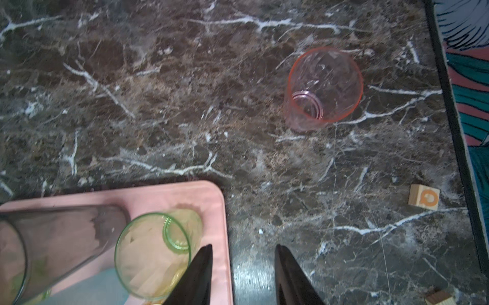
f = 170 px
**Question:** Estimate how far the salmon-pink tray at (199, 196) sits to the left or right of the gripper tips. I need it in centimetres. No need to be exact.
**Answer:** left: 7 centimetres

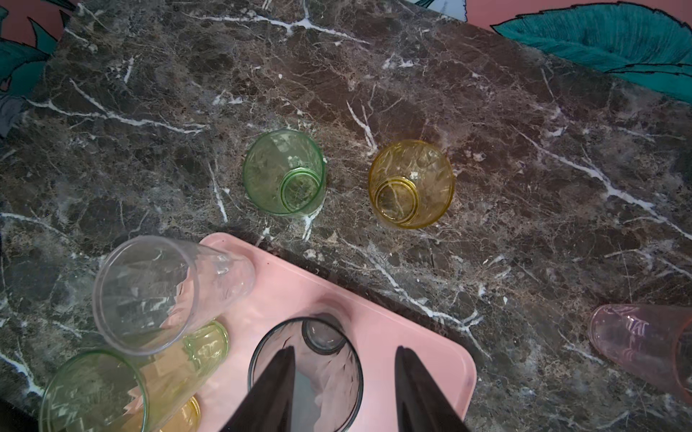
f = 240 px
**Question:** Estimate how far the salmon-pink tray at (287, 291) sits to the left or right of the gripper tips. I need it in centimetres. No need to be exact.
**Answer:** left: 7 centimetres

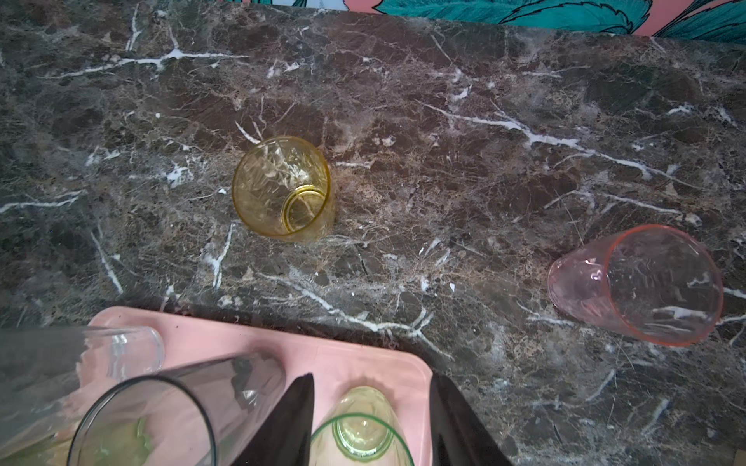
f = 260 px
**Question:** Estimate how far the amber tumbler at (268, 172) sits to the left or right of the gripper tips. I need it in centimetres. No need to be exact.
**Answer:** left: 9 centimetres

